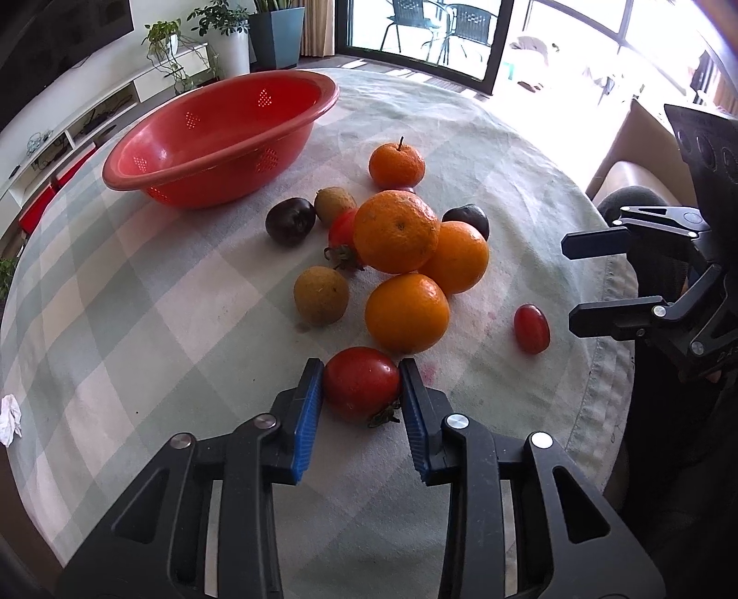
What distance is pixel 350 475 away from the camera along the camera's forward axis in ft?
0.345

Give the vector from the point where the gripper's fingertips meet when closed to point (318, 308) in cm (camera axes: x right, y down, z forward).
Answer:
(-1.8, -2.9, -0.5)

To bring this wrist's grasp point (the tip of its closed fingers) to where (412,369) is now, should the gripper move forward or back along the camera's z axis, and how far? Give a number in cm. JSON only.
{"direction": "back", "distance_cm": 2.2}

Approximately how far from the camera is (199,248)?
163 mm

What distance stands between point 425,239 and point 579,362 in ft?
0.400

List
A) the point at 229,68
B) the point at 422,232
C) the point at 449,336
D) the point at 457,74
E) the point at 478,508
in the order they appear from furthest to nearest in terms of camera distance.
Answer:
1. the point at 457,74
2. the point at 229,68
3. the point at 449,336
4. the point at 422,232
5. the point at 478,508

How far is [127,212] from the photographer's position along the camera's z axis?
0.184 meters

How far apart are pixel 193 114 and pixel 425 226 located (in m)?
0.268

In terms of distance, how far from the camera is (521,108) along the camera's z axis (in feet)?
5.069

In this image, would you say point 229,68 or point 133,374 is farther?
point 229,68

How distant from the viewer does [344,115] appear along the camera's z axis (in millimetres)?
258

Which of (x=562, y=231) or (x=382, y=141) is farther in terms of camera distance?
(x=382, y=141)

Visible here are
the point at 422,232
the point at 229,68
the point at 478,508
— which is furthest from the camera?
the point at 229,68

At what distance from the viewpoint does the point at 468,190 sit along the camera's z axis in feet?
0.662

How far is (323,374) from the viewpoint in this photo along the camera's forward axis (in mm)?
109

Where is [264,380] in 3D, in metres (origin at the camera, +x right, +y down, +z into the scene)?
(-0.045, 0.040, 0.126)

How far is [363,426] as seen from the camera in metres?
0.117

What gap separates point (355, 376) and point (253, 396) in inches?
2.14

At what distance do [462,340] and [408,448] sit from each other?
2.43 inches

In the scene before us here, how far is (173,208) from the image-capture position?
0.183 metres

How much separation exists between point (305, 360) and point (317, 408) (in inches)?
1.39

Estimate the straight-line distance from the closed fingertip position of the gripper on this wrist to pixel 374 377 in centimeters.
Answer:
2.8

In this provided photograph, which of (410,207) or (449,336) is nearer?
(410,207)

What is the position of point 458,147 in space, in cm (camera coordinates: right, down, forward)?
(9.4, -14.2, 23.5)

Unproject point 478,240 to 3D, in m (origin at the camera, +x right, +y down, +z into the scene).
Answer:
(0.060, -0.028, 0.135)

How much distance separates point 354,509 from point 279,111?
1.012 ft

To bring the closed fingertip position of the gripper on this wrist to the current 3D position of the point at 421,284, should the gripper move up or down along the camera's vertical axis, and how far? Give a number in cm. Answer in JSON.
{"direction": "up", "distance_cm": 3.9}
